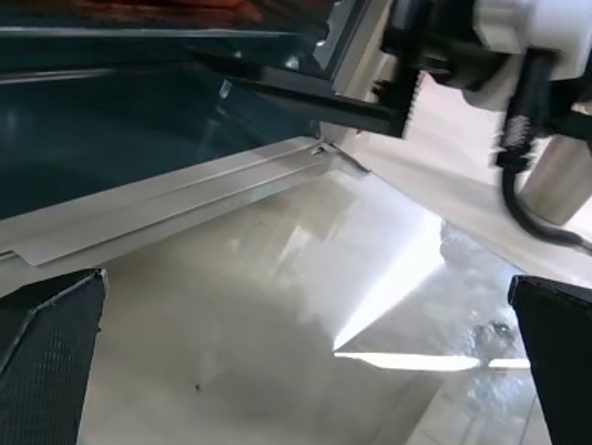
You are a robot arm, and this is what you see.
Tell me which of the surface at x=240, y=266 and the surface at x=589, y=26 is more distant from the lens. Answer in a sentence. Of the surface at x=240, y=266 and the surface at x=589, y=26, the more remote from the camera is the surface at x=240, y=266.
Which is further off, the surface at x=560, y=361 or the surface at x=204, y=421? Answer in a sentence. Comparing how far the surface at x=560, y=361 and the surface at x=204, y=421 are from the camera, the farther is the surface at x=204, y=421.
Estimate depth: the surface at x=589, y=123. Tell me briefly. The surface at x=589, y=123 is at a depth of 218 millimetres.
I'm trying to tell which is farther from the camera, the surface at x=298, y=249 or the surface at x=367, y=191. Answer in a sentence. Of the surface at x=298, y=249 and the surface at x=367, y=191, the camera is farther from the surface at x=367, y=191.
